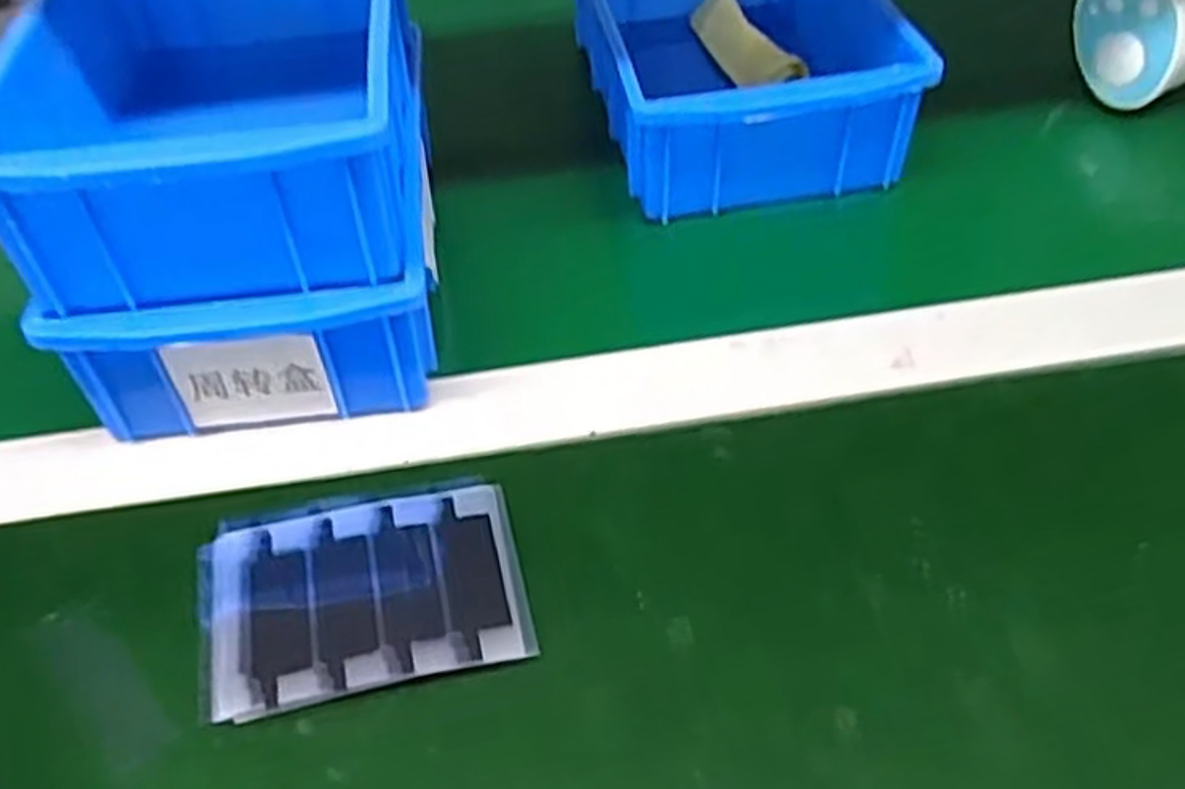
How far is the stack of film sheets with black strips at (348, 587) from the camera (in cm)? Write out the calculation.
Endpoints: (203, 639), (519, 566)
True span: about 10.8 cm
Span in the image = sqrt((519 - 203)^2 + (639 - 566)^2) = 324 px
Focal length: about 1030 px
Distance = focal length * true span / span in the image = 1030 * 10.8 / 324 = 34.3 cm
